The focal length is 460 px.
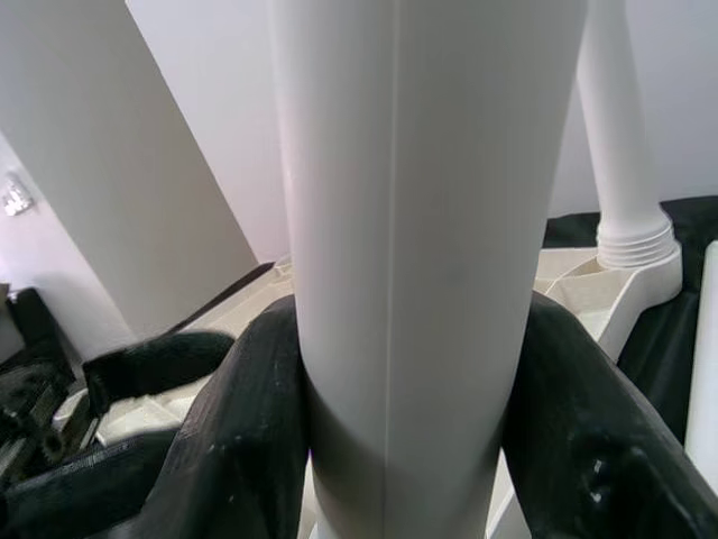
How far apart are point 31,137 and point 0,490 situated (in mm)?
944

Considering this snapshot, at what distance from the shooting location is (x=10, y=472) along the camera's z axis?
0.500 feet

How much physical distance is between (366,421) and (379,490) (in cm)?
1.3

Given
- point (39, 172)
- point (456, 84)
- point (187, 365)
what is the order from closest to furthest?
point (456, 84)
point (187, 365)
point (39, 172)

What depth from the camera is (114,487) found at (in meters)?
0.14

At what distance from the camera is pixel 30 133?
867 mm

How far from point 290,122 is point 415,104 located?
0.02 metres

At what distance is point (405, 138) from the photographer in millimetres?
51

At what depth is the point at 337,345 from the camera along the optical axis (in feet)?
0.20

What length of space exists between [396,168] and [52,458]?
188mm

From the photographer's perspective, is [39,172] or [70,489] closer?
[70,489]

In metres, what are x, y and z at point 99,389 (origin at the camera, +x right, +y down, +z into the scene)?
(-0.123, 0.059, 0.212)

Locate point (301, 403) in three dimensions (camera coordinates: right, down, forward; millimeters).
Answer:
(-9, 20, 66)

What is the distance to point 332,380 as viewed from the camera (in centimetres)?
6.3

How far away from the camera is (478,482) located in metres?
0.07

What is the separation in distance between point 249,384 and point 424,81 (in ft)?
0.14

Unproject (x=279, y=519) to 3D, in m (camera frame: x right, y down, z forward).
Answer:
(-0.011, 0.034, 0.060)

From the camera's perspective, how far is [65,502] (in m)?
0.14

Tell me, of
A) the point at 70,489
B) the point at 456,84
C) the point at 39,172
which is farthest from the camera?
the point at 39,172

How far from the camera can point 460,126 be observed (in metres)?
0.05

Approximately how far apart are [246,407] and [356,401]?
0.01m

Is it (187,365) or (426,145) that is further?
(187,365)

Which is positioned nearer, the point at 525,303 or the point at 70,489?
the point at 525,303
